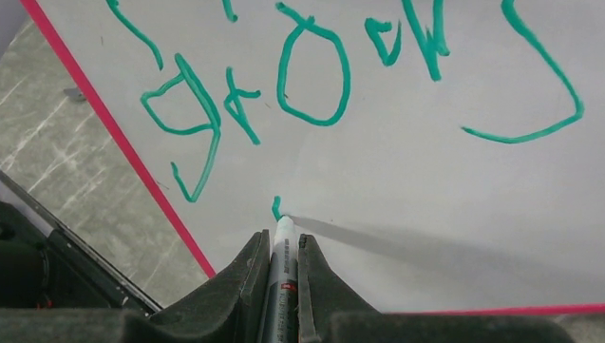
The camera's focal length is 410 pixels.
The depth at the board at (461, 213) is 180 mm.
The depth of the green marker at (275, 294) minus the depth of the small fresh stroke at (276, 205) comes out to -87 mm.
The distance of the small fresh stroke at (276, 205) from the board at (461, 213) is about 84 mm.
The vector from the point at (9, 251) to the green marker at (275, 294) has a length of 319 mm.
